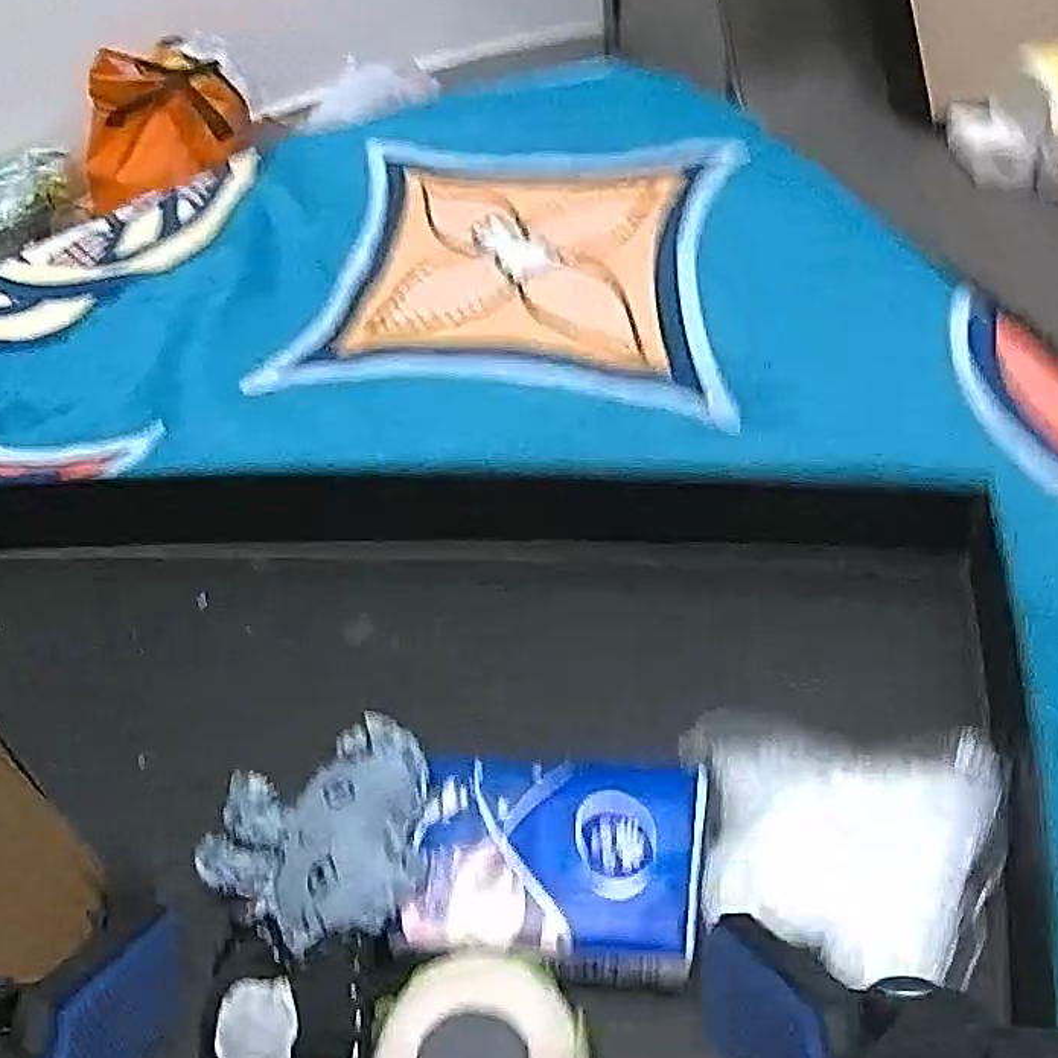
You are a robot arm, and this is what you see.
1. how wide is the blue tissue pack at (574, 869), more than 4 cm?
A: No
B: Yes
B
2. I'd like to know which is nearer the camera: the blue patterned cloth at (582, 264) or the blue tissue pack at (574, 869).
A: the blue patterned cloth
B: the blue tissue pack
B
